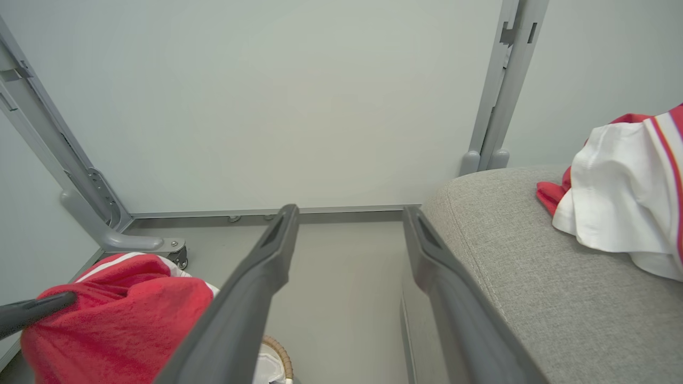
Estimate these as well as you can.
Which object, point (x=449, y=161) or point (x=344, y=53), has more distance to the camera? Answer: point (x=449, y=161)
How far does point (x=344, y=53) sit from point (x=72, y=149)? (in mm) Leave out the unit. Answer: 692
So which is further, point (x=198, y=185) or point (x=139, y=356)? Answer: point (x=198, y=185)
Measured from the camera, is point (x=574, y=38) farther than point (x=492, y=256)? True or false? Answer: true
